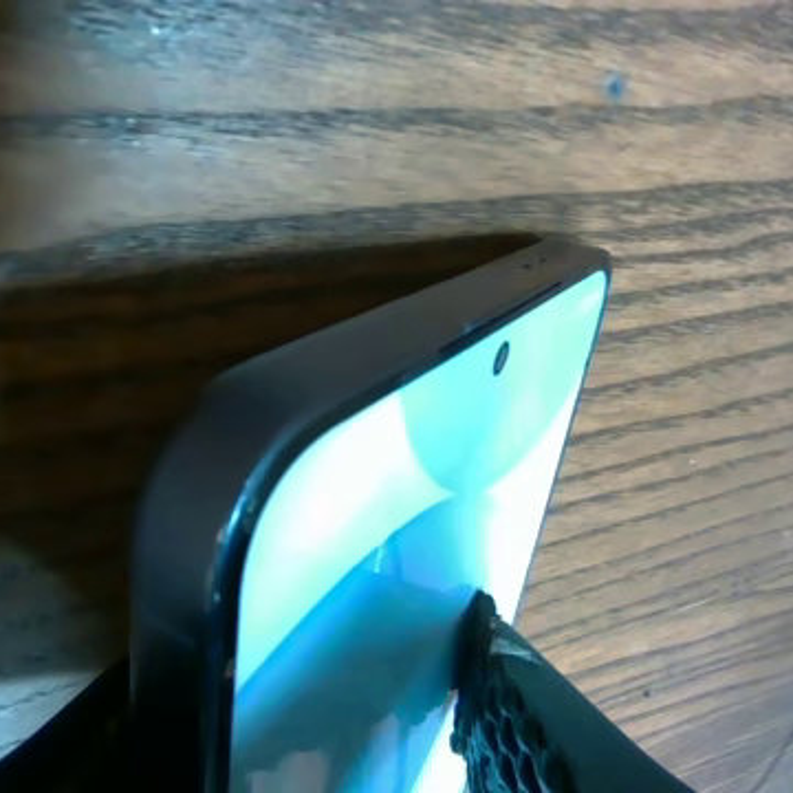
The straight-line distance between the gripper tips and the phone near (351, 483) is 0.04 meters.
